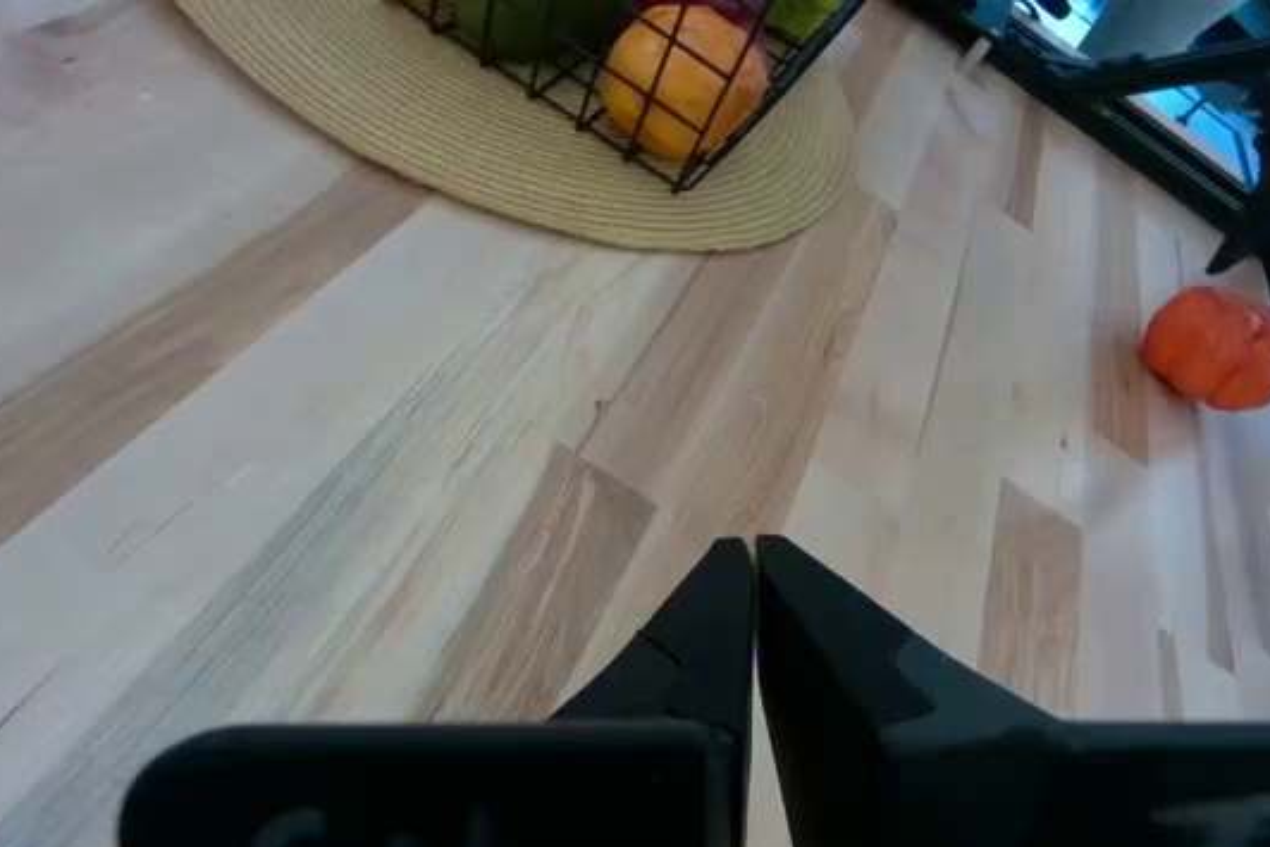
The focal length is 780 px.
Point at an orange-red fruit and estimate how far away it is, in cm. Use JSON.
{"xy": [1225, 347], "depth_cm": 42.4}
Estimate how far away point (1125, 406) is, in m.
0.430
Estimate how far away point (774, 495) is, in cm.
28.7
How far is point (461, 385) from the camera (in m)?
0.255
